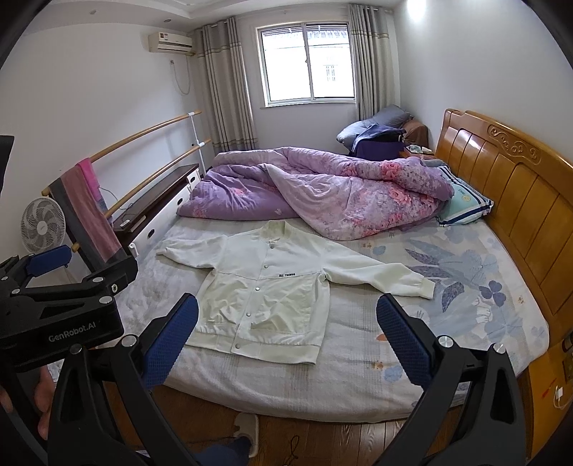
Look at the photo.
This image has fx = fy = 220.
How do the spot at pixel (284, 138) and the spot at pixel (187, 220) compare, which is closer to the camera? Answer: spot at pixel (187, 220)
At what distance from the camera does the spot at pixel (394, 119) appear? Give it in feet. No need to be exact. Leave out the unit. Answer: 7
Say the depth of the spot at pixel (239, 175). Give it in feet. No need to be exact. Leave out the unit. Answer: 5
the depth at the spot at pixel (164, 115)? Give it in feet. No need to be exact. Leave out the unit. Answer: 7
is the spot at pixel (274, 94) further away than 6 ft from cam
Yes or no? Answer: Yes
Not the pixel distance, the real one: how far is the spot at pixel (218, 75) from the spot at pixel (239, 175)? Give it in feet. No need to be exact. Leave out the unit. Answer: 8
camera to the spot at pixel (218, 75) distance pls
Give it in feet. No need to be exact. Leave out the unit. Answer: 9
